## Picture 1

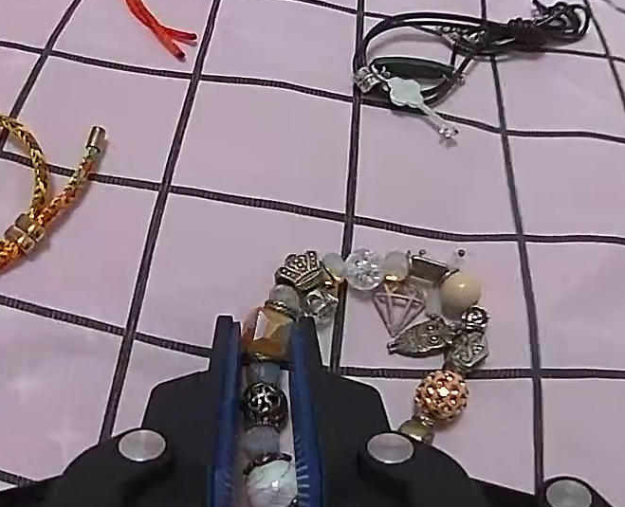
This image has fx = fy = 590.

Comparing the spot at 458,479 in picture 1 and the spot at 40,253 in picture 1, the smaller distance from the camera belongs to the spot at 458,479 in picture 1.
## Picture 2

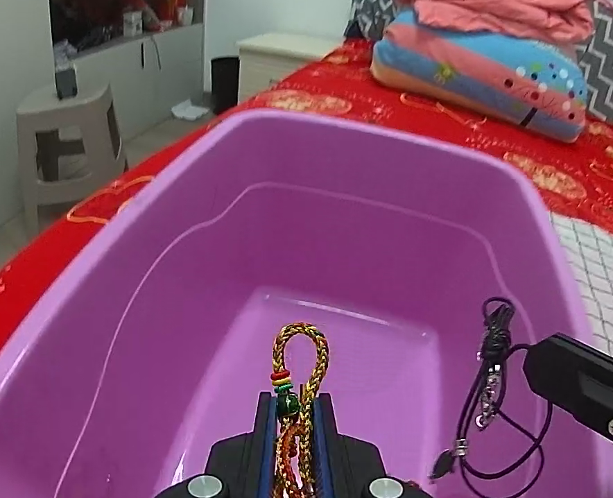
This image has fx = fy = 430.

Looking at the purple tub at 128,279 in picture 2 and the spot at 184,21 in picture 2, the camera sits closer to the purple tub at 128,279 in picture 2.
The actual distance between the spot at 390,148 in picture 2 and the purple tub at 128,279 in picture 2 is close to 0.23 metres.
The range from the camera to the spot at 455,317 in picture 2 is 0.37 metres.
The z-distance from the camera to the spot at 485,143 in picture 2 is 0.93 metres.
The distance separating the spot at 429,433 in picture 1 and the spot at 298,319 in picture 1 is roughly 0.04 metres.
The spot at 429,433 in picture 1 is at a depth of 0.12 metres.
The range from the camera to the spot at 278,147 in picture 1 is 0.15 metres.
